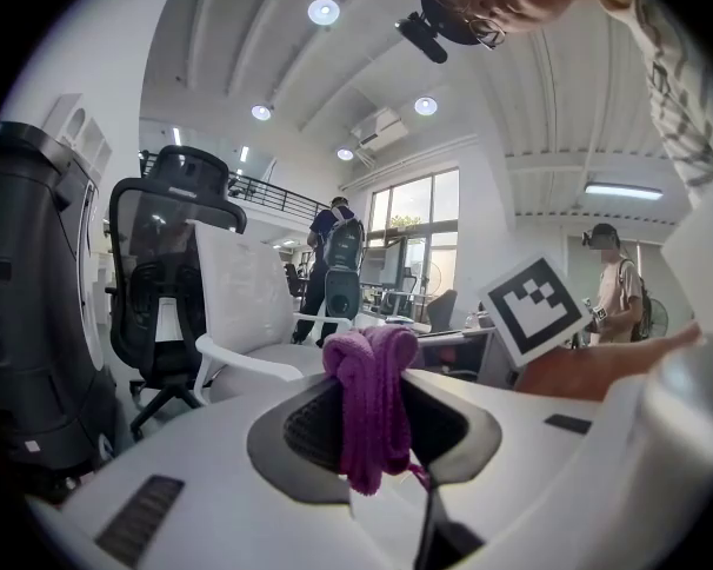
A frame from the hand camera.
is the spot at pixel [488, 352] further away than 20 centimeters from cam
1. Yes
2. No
2. No
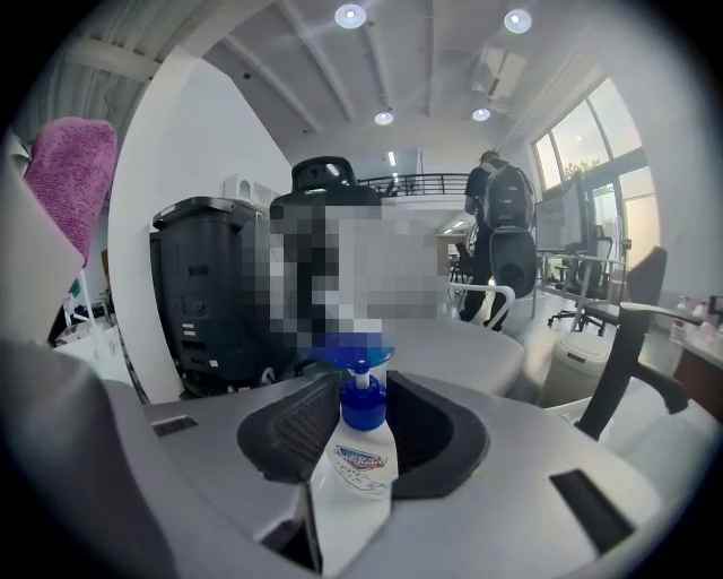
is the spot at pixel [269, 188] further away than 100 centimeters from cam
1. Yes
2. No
1. Yes
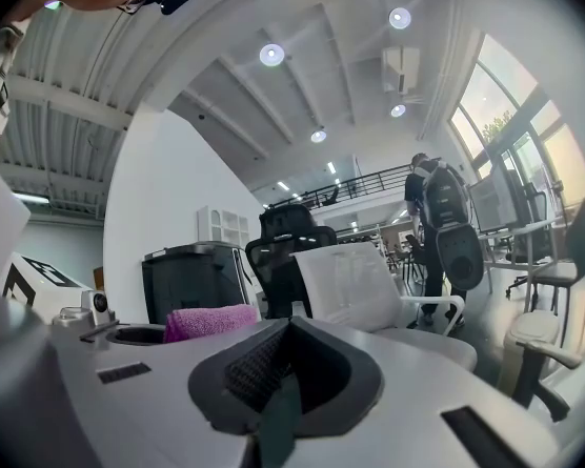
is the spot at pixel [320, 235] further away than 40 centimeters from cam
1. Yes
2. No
1. Yes
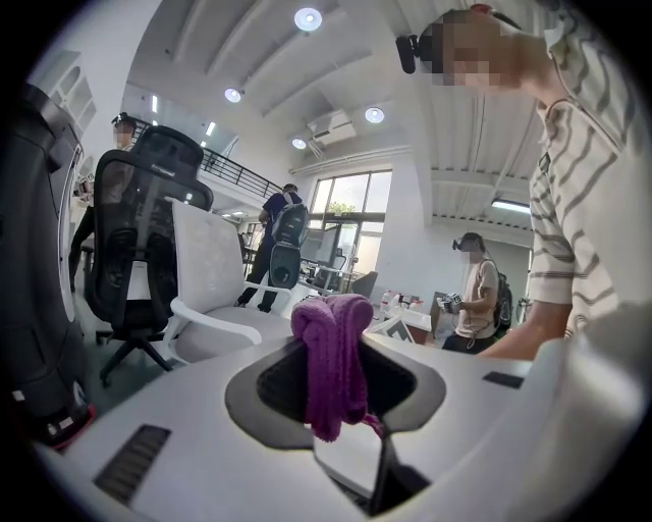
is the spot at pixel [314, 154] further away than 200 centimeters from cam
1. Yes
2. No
1. Yes
